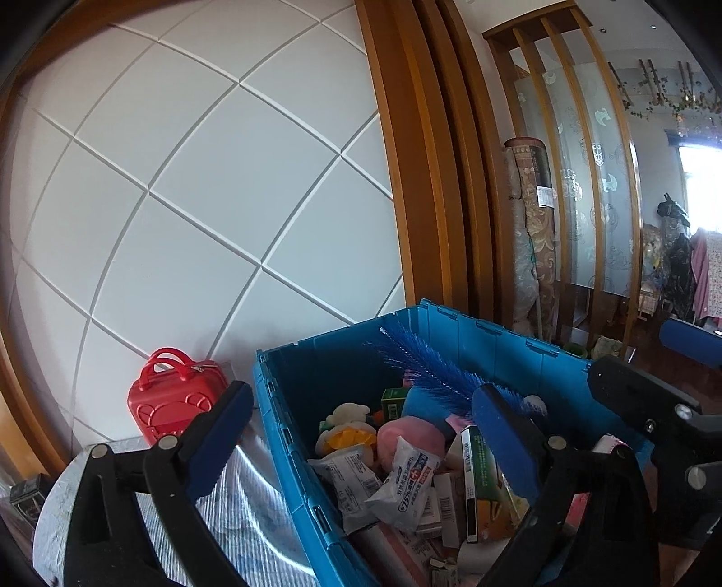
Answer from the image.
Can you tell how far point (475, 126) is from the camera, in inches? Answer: 31 in
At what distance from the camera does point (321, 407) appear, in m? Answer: 0.58 m
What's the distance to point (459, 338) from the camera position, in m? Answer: 0.54 m
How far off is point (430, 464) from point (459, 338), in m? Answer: 0.31 m
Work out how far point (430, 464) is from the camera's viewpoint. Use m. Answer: 0.27 m
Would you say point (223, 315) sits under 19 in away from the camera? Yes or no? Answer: no
